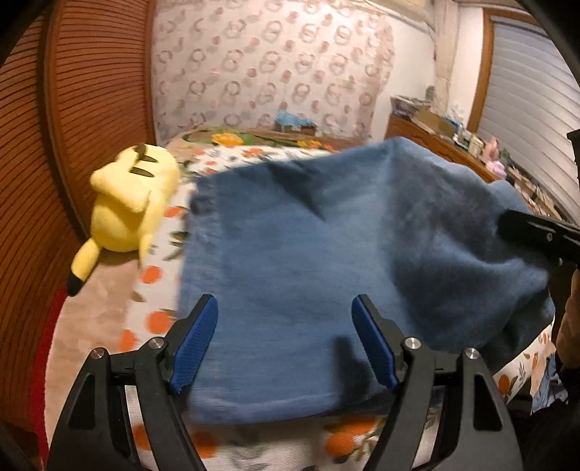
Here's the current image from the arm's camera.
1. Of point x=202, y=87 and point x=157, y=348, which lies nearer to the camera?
point x=157, y=348
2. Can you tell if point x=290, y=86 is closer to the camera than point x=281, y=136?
No
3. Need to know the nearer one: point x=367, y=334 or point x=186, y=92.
Point x=367, y=334, I think.
